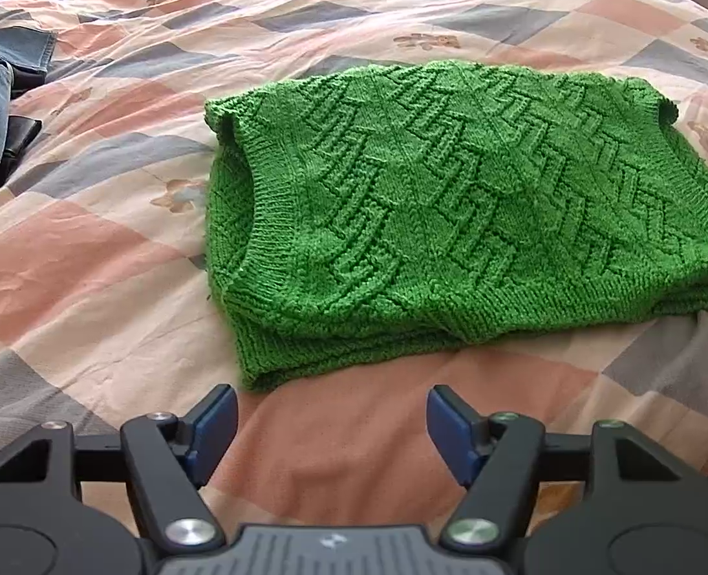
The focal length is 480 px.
For my depth test, please say which of the spot at (39,101) and the spot at (686,76) is the farther object.
Answer:
The spot at (39,101) sits farther back.
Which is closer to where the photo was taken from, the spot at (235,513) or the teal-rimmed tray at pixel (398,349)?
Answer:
This image doesn't seem to have a teal-rimmed tray in it.
Find the patchwork duvet. Give the pixel, then the depth in cm.
Answer:
(84,279), 29.2 cm
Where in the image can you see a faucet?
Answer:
This photo doesn't show any faucet.
